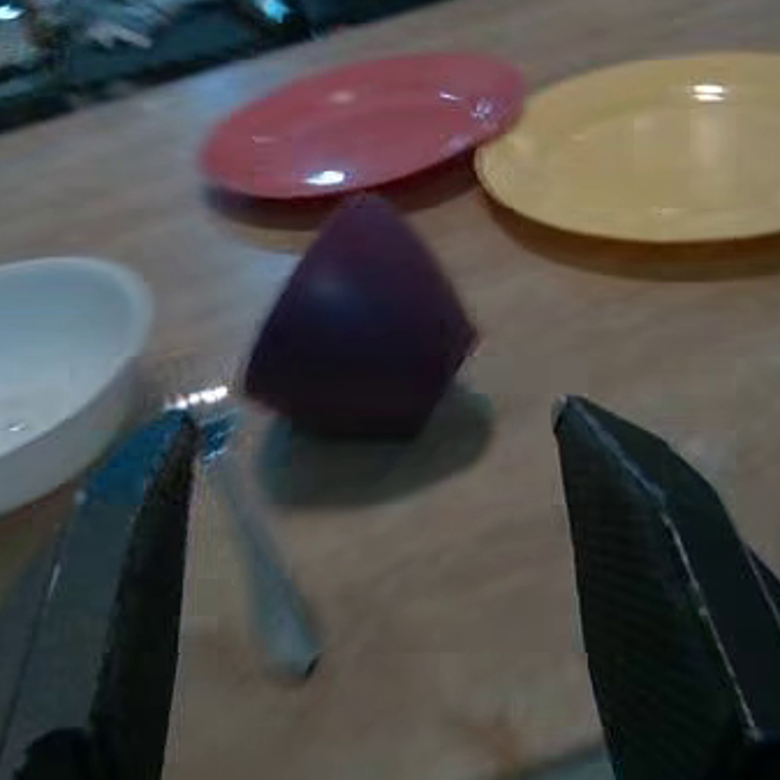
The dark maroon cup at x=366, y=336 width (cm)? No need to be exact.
7 centimeters
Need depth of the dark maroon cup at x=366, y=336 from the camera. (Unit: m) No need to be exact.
0.32 meters
